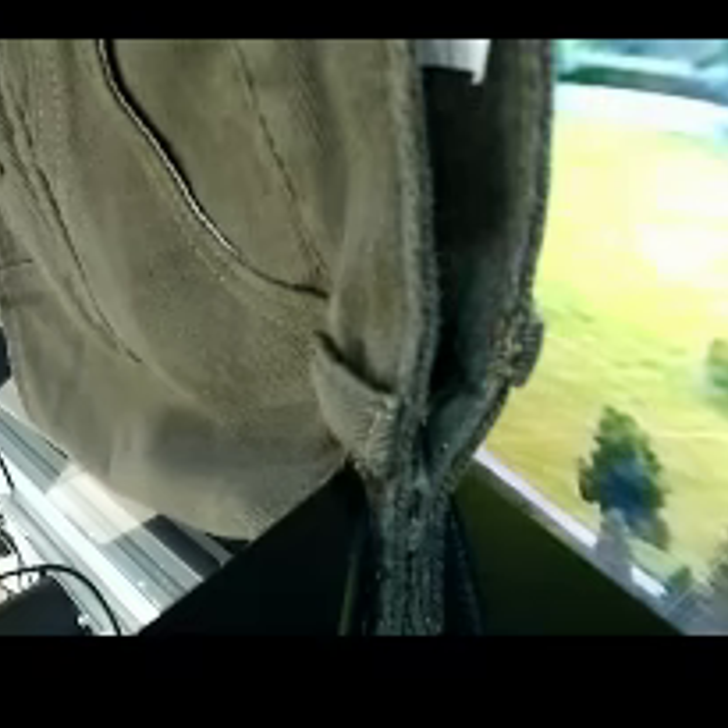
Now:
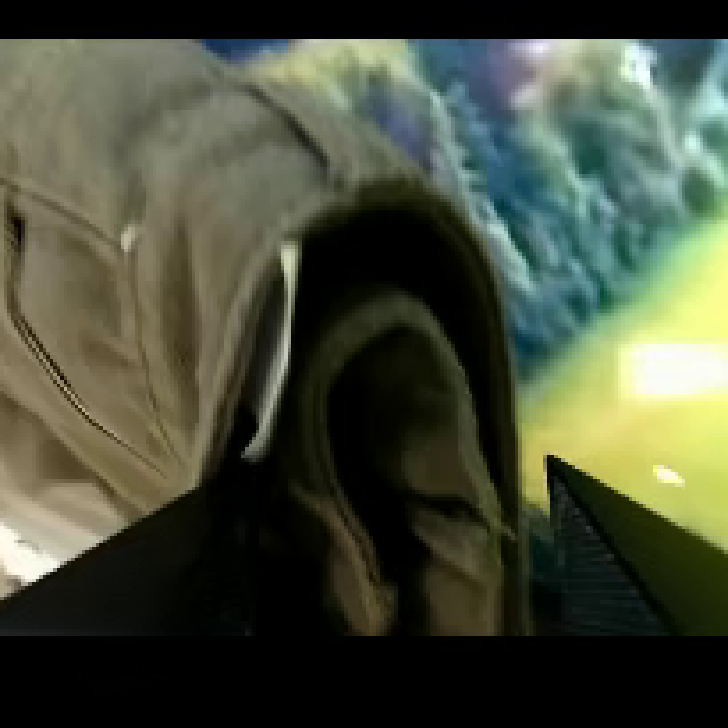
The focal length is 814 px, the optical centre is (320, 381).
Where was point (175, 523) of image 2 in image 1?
on the gripper
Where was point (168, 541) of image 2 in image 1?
on the gripper
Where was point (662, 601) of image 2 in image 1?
on the gripper
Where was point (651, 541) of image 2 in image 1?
on the gripper
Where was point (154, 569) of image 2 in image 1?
on the gripper
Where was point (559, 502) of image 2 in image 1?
on the gripper
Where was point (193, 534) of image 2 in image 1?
on the gripper
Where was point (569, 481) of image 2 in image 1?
on the gripper
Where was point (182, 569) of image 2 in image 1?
on the gripper
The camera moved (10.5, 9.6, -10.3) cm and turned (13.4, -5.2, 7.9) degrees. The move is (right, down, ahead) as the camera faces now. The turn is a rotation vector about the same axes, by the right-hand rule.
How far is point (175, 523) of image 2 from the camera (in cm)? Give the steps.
Match in image 1: it moves with the camera, so can't triangulate
Depth ≈ 12.9 cm
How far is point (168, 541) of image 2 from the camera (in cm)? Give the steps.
Match in image 1: it moves with the camera, so can't triangulate
Depth ≈ 12.3 cm
